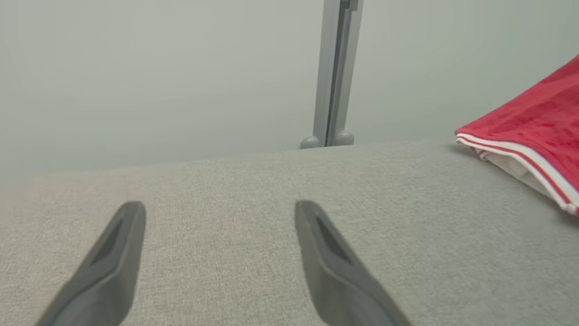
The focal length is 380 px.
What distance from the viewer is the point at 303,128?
29.84 inches

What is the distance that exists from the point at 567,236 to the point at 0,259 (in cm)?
40.9

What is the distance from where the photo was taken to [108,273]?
0.073m

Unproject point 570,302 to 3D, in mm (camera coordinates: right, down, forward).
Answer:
(161, 80, 239)

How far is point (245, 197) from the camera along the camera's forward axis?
32.8 cm

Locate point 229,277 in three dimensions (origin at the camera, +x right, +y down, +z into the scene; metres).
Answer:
(-0.038, 0.074, 0.239)

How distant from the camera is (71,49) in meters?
0.551

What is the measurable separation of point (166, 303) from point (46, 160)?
22.02 inches

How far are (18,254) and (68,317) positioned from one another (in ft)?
0.826

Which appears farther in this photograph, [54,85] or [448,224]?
[54,85]

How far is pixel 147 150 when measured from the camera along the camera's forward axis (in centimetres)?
67.8

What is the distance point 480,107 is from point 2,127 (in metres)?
0.932

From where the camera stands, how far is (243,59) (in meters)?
0.646

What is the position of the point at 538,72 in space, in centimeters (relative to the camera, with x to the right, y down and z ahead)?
(51.1, -18.8, 85.4)

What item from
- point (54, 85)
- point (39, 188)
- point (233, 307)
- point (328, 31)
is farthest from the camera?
point (328, 31)

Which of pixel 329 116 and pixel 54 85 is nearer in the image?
pixel 54 85

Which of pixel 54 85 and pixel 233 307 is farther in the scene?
pixel 54 85

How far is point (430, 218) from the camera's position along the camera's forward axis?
1.001 ft

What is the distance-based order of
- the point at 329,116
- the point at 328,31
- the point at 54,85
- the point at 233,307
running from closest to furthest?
the point at 233,307 → the point at 54,85 → the point at 328,31 → the point at 329,116

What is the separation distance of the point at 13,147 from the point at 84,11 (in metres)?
0.280

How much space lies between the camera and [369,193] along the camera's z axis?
33.8 centimetres

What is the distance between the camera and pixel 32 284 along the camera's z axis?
0.225 metres

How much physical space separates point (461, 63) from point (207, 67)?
0.497 metres
